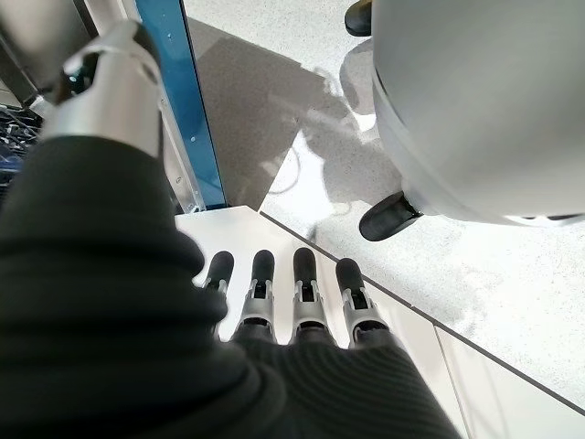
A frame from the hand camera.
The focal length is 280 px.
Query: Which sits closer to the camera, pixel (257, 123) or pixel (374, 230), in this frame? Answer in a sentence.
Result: Looking at pixel (257, 123) and pixel (374, 230), what sits nearer the lens is pixel (374, 230).
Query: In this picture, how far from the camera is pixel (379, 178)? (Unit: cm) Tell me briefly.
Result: The camera depth at pixel (379, 178) is 58.2cm.
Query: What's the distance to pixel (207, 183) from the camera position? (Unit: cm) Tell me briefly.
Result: Along the camera's viewing axis, pixel (207, 183) is 44.2cm out.
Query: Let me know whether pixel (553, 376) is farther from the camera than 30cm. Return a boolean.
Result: True
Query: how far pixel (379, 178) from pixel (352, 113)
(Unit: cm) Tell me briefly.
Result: Straight-line distance, pixel (379, 178) to pixel (352, 113): 14.6cm.
